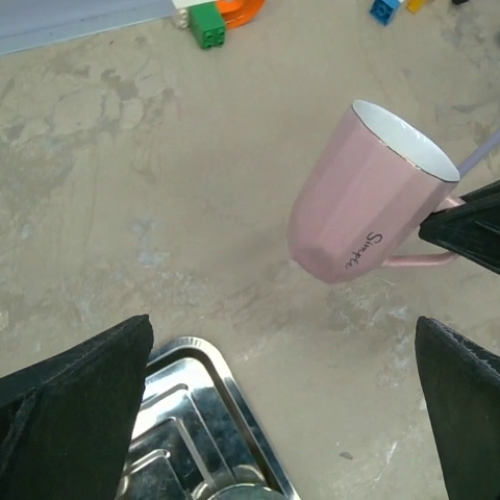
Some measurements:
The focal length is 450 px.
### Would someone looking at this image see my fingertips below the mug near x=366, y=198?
Yes.

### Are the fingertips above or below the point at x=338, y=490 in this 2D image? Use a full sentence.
The fingertips appear above the point at x=338, y=490 in the 2D image.

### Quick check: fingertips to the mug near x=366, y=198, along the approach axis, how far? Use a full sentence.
The forward distance from the fingertips along the approach axis to the mug near x=366, y=198 is 0.123 m.

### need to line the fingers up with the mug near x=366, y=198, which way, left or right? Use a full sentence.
In the photo, the mug near x=366, y=198 is found to the right of the gripper.

